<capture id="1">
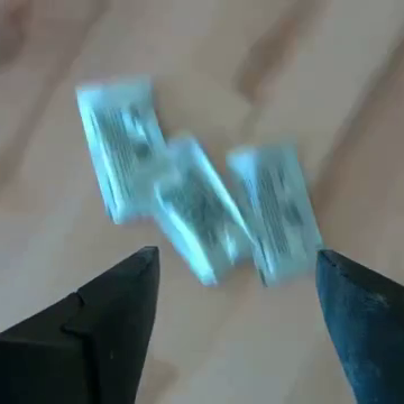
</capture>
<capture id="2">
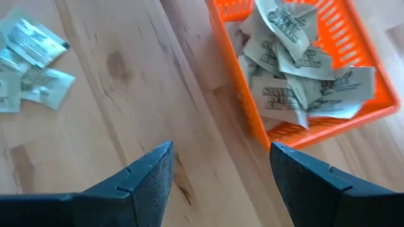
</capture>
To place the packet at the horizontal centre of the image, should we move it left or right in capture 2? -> Right.
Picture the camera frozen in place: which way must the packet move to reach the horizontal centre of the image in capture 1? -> Left.
